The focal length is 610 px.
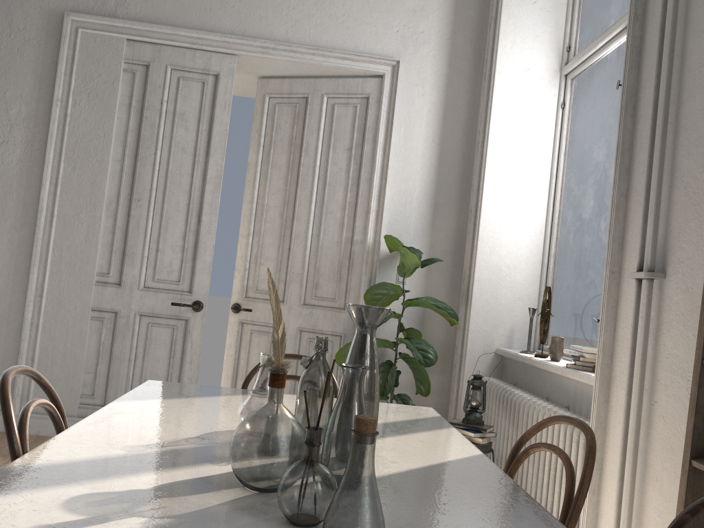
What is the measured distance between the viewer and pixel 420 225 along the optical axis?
4.46 metres

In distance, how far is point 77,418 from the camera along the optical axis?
419 centimetres

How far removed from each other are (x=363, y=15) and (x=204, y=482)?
4.00m

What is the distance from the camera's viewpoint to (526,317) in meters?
4.13

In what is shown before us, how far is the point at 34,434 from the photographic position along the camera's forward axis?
4.15m

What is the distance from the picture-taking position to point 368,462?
3.17 feet

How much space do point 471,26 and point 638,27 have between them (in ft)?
8.09

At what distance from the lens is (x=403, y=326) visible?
13.6 ft

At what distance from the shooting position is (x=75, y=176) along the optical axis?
4262 mm

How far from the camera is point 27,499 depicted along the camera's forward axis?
3.39ft

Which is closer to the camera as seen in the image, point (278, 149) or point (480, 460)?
point (480, 460)

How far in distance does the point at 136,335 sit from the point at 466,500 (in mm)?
3479

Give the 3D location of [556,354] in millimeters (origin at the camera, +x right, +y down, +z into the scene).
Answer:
(1136, 473, 3387)

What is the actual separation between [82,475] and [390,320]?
10.9 ft

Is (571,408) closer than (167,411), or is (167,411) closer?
(167,411)

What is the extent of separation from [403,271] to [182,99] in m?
2.02

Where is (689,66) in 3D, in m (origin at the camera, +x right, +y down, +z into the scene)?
(1.08, -0.65, 1.95)

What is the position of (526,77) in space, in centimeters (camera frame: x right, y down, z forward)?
(120, -132, 418)

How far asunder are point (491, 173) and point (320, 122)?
136 cm

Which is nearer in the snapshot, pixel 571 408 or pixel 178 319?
pixel 571 408

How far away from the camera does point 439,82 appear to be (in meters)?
4.51

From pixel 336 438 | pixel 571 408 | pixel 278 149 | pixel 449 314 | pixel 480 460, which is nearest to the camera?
pixel 336 438

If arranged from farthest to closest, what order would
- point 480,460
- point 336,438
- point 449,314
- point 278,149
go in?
point 278,149
point 449,314
point 480,460
point 336,438
